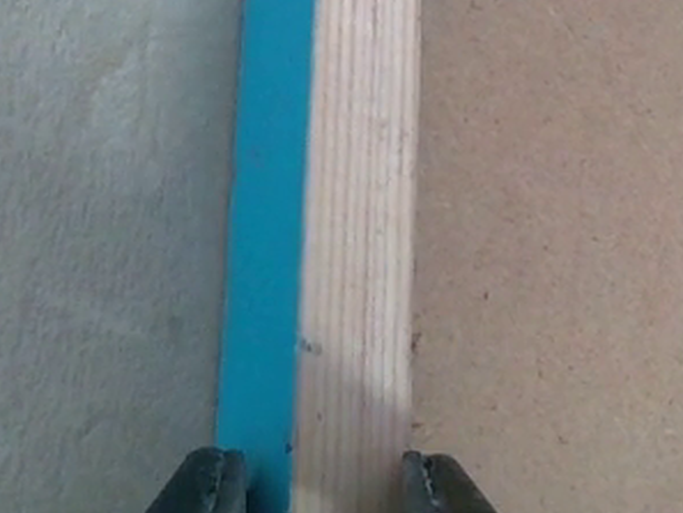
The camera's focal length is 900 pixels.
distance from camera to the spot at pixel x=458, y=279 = 12.7 cm.
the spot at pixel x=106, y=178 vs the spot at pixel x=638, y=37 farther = The spot at pixel x=638, y=37.
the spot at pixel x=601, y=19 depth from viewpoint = 14.4 cm.
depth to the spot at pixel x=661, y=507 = 14.1 cm.
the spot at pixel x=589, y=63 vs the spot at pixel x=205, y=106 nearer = The spot at pixel x=205, y=106.
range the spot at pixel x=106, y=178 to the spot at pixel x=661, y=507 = 9.7 cm.
